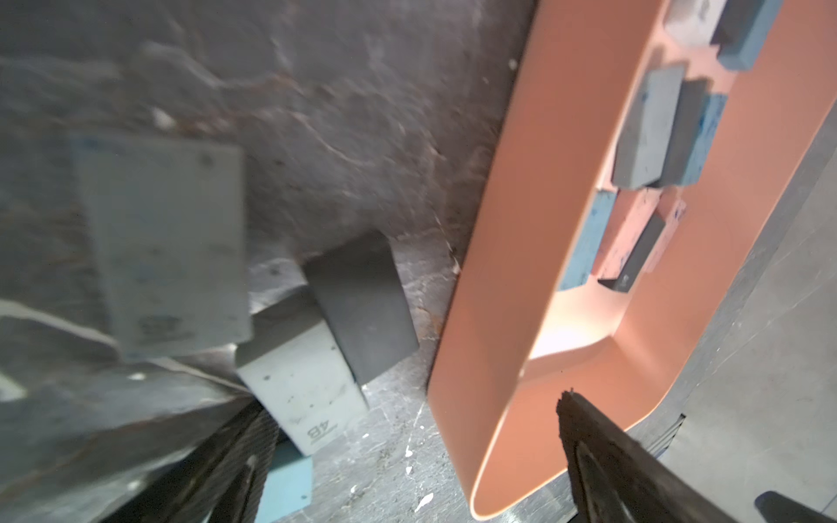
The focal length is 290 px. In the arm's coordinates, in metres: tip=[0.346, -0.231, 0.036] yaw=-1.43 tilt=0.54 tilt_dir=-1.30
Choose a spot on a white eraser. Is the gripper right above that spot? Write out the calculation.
White eraser: pixel (311, 388)
Where the gripper would land: (386, 367)
Gap right in the picture ≈ -0.029 m
Gap up in the picture ≈ 0.015 m (as if seen from straight overhead; perspective puts the point's pixel below the landing spot)
Picture right, in the arm's axes = (cos(yaw), sin(yaw)) = (cos(-1.43), sin(-1.43)) = (0.140, -0.990)
Picture up, in the arm's axes = (-sin(yaw), cos(yaw)) = (0.990, 0.140)
Move = gap right · picture right + gap up · picture up = -0.029 · (0.140, -0.990) + 0.015 · (0.990, 0.140) = (0.011, 0.031) m
Target = tip + move = (0.346, -0.231) + (0.011, 0.031) = (0.357, -0.200) m
Distance to move = √(0.011² + 0.031²) = 0.033 m
Lined up (within 0.02 m)? 0.033 ≥ 0.02, so no
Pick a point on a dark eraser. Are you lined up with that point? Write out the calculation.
Dark eraser: pixel (363, 303)
Where the gripper would land: (386, 367)
Gap right in the picture ≈ -0.011 m
Gap up in the picture ≈ 0.037 m
Picture right, in the arm's axes = (cos(yaw), sin(yaw)) = (cos(-1.43), sin(-1.43)) = (0.140, -0.990)
Picture up, in the arm's axes = (-sin(yaw), cos(yaw)) = (0.990, 0.140)
Move = gap right · picture right + gap up · picture up = -0.011 · (0.140, -0.990) + 0.037 · (0.990, 0.140) = (0.035, 0.016) m
Target = tip + move = (0.346, -0.231) + (0.035, 0.016) = (0.381, -0.215) m
Distance to move = √(0.035² + 0.016²) = 0.038 m
Lined up (within 0.02 m)? 0.038 ≥ 0.02, so no
